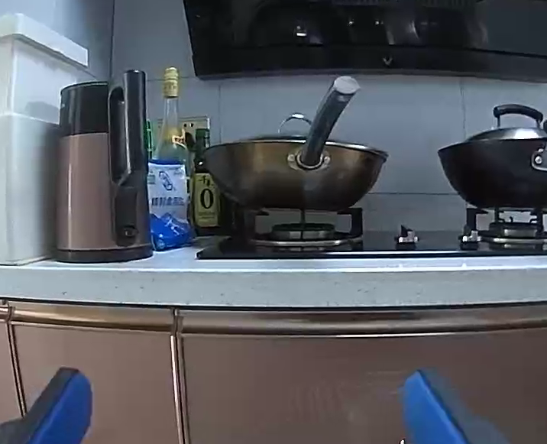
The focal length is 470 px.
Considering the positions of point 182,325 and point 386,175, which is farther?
point 386,175

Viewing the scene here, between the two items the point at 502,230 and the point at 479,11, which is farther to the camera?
the point at 479,11

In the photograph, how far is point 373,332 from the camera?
1.791 ft

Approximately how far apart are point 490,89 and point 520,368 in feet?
2.571

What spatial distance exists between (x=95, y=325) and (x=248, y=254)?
9.55 inches

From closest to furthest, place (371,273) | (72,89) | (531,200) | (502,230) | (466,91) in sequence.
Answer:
(371,273)
(72,89)
(531,200)
(502,230)
(466,91)

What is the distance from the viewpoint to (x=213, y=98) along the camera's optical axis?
112.9 cm

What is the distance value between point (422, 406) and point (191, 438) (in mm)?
550

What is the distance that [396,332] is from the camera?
1.784 feet

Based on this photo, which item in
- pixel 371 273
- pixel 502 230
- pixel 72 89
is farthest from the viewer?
pixel 502 230

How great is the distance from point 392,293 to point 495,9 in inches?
30.52

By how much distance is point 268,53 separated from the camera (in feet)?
3.430

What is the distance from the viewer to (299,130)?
34.00 inches

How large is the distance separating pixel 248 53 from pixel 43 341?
0.770 meters

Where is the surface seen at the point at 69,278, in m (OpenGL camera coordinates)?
(-0.267, -0.072, -0.570)

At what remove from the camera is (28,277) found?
57.5 cm

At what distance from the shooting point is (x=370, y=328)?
1.789 feet

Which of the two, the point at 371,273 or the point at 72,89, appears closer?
the point at 371,273

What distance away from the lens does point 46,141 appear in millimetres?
649

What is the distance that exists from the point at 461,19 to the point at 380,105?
29.2 cm

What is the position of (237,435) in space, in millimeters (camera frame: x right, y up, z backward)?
(-46, -280, -570)

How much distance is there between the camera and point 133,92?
1.917 ft

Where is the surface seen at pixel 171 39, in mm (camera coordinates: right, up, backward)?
(-258, 474, -1129)
